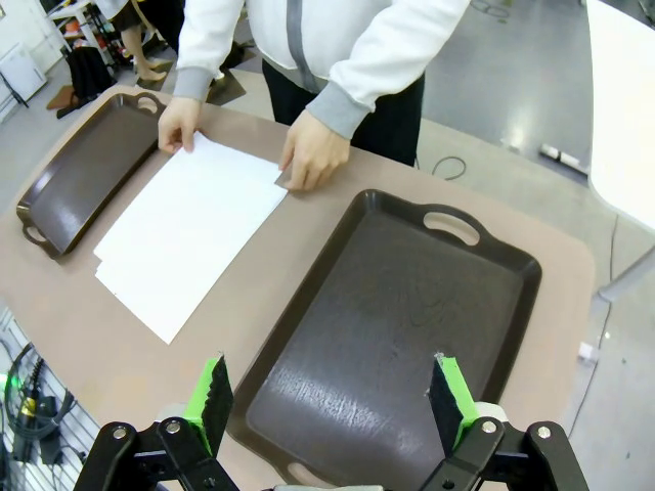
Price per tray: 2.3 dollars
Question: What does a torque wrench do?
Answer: It tightens a bolt or nut to a set torque.

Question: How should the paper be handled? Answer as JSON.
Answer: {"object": "paper", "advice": "hold it gently by the edges to avoid creasing it"}

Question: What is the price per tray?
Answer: 2.3 dollars

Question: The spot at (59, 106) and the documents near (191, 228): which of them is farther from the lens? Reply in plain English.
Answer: Ranking the spot at (59, 106) and the documents near (191, 228) by depth, the farther comes out as the spot at (59, 106).

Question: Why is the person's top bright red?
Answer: The person's top is actually white with grey cuffs, not red.

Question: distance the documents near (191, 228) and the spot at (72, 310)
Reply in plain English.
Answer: The distance separating the documents near (191, 228) and the spot at (72, 310) is roughly 0.265 m.

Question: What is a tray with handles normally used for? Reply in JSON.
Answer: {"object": "tray", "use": "carrying or serving items"}

